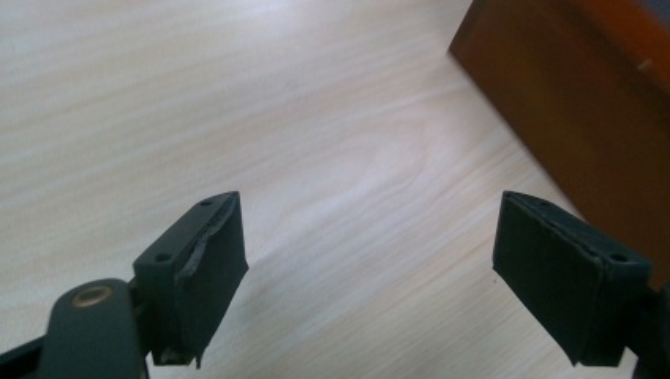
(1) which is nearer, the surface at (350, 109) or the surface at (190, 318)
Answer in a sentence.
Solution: The closer one is the surface at (190, 318).
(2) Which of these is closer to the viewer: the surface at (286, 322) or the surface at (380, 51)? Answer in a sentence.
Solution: The nearer one is the surface at (286, 322).
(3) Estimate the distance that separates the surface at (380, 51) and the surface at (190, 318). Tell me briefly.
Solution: Around 6.4 in, point to point.
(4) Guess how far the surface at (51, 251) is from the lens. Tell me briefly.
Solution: Around 5.0 in.
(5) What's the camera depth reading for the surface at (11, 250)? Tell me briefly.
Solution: Depth: 4.9 in.
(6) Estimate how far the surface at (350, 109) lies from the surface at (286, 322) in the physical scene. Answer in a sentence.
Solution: The distance is about 3.9 in.
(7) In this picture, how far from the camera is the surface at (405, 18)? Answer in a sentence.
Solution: Its depth is about 7.7 in.
